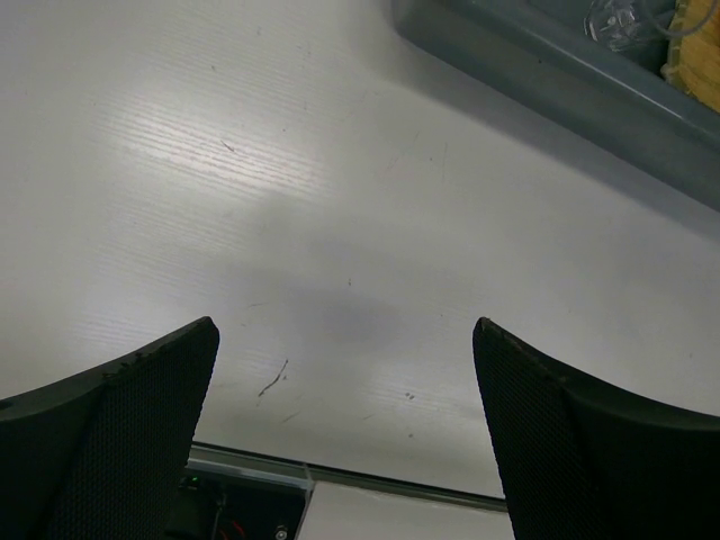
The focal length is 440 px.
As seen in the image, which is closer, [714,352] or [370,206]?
[370,206]

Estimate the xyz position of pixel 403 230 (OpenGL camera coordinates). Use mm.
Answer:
(37, 37, -375)

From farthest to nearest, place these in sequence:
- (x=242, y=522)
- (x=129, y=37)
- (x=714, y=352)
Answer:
(x=714, y=352) → (x=242, y=522) → (x=129, y=37)

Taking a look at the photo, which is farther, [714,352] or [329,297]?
[714,352]

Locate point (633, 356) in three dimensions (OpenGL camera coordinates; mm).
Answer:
(277, -83, -442)

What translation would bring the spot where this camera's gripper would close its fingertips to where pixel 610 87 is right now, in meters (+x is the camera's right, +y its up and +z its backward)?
(0.153, 0.126, -0.107)

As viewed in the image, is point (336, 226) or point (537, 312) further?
point (537, 312)

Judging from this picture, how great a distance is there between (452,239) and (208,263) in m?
0.205

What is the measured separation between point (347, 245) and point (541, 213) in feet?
0.589

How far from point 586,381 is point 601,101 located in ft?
0.953

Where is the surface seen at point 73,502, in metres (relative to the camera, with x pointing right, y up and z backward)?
(-0.049, -0.039, -0.075)

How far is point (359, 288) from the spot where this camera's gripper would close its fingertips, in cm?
22.7

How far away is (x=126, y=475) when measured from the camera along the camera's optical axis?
0.091 metres

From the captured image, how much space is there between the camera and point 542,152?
388 millimetres

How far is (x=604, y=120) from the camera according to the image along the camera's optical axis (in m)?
0.347

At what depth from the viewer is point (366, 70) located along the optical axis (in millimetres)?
348

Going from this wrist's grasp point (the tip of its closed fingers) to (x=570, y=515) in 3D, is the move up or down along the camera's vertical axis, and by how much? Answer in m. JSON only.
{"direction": "down", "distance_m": 0.028}

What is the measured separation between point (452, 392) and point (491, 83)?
272 mm

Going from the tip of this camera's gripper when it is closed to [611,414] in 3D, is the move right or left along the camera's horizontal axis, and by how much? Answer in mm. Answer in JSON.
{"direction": "right", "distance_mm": 46}

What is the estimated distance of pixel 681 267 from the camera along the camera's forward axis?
43.7cm

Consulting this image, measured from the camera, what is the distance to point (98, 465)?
0.268 feet

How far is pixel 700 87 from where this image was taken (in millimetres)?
387

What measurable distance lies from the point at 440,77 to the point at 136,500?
0.357m

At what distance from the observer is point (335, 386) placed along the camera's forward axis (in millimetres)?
387

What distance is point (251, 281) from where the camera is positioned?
0.358 m

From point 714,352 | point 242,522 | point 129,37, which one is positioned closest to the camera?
point 129,37

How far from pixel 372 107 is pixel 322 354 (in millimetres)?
209
